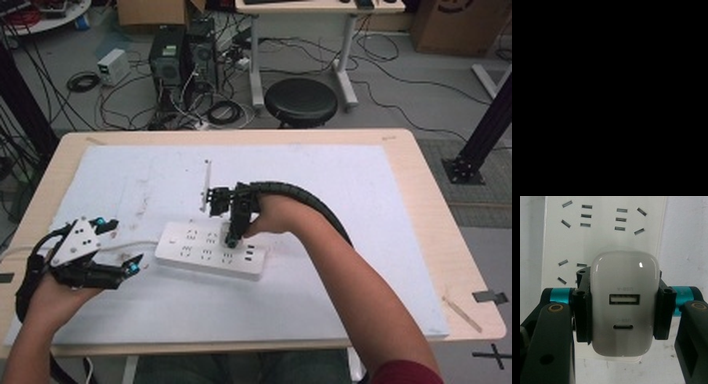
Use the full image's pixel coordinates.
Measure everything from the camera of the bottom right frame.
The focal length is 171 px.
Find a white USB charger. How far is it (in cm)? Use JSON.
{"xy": [623, 274], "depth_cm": 8.7}
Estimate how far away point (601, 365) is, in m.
0.174
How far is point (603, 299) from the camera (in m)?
0.091
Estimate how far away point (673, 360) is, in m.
0.171
